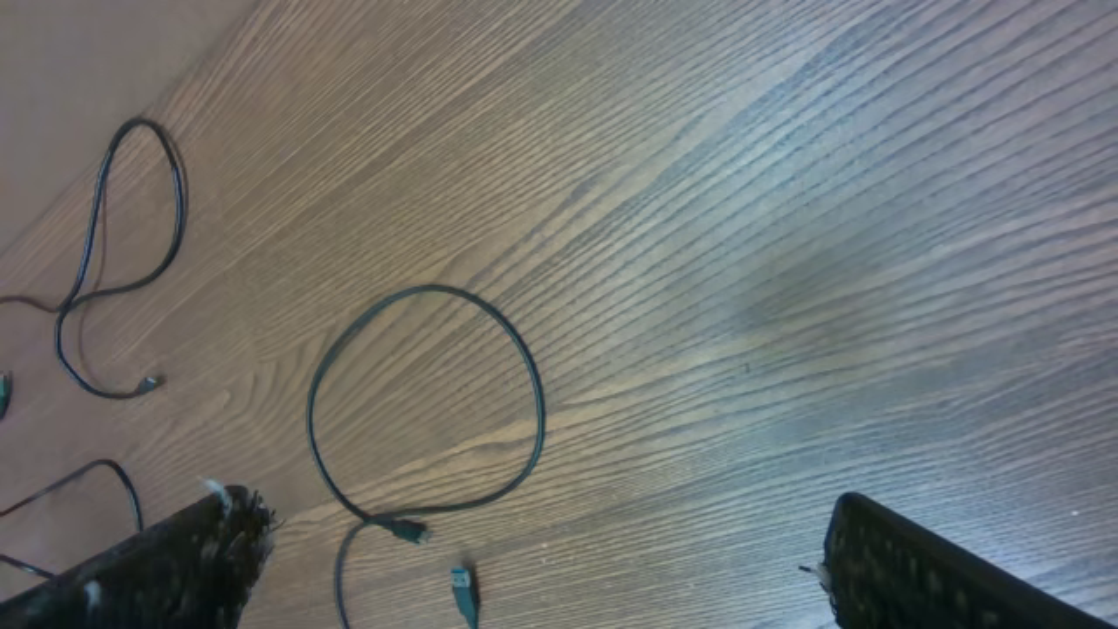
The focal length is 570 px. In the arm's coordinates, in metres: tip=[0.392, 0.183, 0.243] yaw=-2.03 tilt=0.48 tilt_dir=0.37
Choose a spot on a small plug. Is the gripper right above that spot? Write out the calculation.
Small plug: at (463, 584)
Going straight down, the gripper lands at: (714, 329)
Error right in the picture ≈ -0.165 m
Error up in the picture ≈ -0.191 m
Picture right, in the arm's axes = (cos(yaw), sin(yaw)) = (cos(-2.03), sin(-2.03)) = (-0.443, -0.896)
Picture up, in the arm's axes = (-sin(yaw), cos(yaw)) = (0.896, -0.443)
Move = error right * picture right + error up * picture up = -0.165 * (-0.443, -0.896) + (-0.191) * (0.896, -0.443) = (-0.098, 0.232) m
Goal = tip + move = (0.392, 0.183) + (-0.098, 0.232) = (0.294, 0.415) m
Length of the move = sqrt((-0.098)^2 + 0.232^2) = 0.252 m
Lined up (within 0.02 m)? 0.252 >= 0.02, so no
